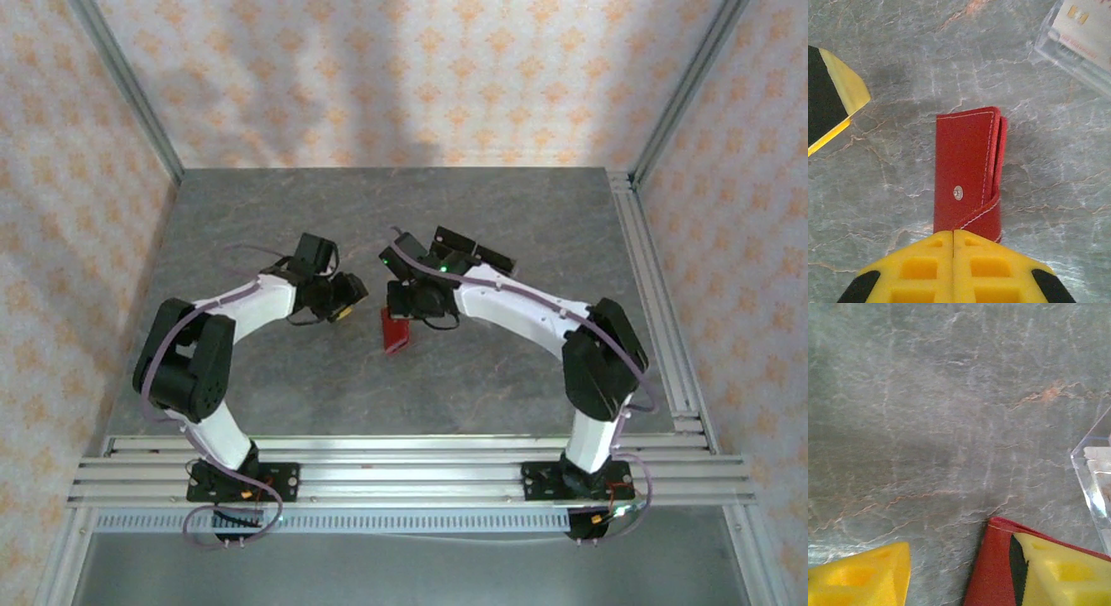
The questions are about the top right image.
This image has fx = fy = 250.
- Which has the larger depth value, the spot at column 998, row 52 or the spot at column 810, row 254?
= spot at column 810, row 254
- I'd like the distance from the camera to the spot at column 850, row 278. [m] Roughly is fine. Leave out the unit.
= 0.23
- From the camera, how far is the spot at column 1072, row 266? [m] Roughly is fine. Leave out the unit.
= 0.19
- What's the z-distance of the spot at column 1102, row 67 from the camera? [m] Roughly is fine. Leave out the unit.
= 0.17
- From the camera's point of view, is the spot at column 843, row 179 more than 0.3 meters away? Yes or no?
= no
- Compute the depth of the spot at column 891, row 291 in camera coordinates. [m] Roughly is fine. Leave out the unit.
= 0.06
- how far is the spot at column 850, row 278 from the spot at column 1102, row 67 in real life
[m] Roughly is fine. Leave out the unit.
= 0.28
